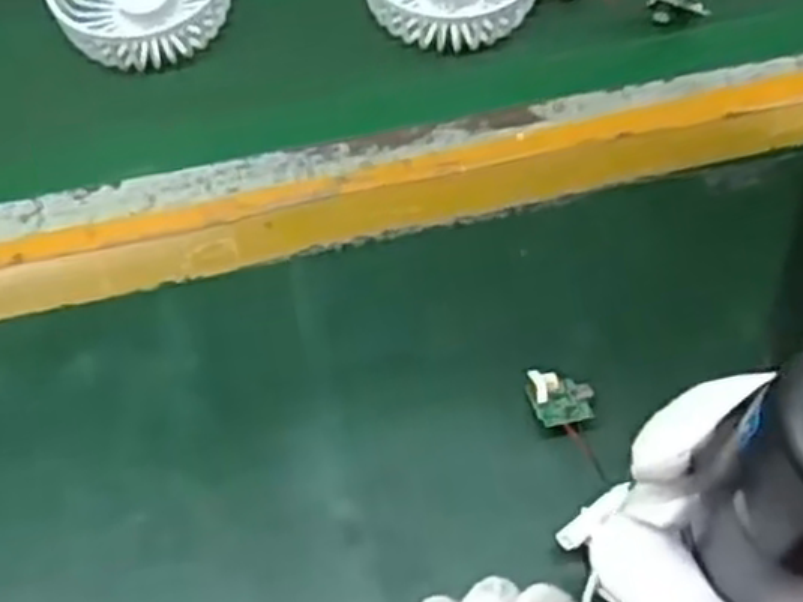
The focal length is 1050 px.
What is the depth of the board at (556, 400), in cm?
42.8
